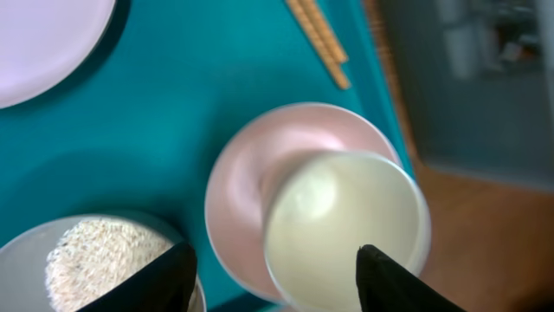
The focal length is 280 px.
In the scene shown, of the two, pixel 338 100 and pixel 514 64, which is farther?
pixel 338 100

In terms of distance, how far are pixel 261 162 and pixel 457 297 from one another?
0.226 meters

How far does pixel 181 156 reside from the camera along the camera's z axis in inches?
7.71

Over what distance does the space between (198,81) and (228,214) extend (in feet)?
0.298

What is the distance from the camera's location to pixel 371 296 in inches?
3.24

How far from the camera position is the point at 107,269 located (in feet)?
0.618

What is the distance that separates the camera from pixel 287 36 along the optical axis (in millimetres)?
194

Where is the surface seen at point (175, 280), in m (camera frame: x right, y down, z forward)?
(-0.029, 0.034, 0.078)

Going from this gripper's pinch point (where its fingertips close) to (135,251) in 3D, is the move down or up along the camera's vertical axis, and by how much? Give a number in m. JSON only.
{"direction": "down", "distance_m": 0.030}

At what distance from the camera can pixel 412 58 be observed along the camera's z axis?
19.1cm

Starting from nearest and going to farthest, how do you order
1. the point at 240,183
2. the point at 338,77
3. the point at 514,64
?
the point at 514,64 → the point at 240,183 → the point at 338,77

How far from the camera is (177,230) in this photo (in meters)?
0.203

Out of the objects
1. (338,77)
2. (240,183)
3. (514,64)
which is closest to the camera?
(514,64)

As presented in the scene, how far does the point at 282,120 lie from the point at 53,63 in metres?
0.144

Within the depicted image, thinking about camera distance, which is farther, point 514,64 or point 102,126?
point 102,126

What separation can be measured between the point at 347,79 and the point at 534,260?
0.816ft

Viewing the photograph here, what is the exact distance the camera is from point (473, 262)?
250 mm

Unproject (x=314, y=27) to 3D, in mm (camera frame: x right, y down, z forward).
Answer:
(25, -88, 190)

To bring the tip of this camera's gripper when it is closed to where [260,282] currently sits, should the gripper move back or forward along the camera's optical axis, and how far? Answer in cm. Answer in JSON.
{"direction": "forward", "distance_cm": 7.4}

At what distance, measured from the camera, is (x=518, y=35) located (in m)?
0.125

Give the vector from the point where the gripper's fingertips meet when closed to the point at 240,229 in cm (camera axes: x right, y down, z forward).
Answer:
(-2.2, 1.1, 7.9)

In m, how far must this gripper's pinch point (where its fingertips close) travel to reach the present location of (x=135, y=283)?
0.045

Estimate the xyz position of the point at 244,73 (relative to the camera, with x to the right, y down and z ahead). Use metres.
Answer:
(-0.023, -0.057, 0.193)

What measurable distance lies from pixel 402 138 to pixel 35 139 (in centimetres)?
24.8

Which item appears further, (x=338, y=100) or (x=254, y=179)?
(x=338, y=100)

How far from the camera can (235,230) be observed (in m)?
0.172

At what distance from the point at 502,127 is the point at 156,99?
0.678 ft
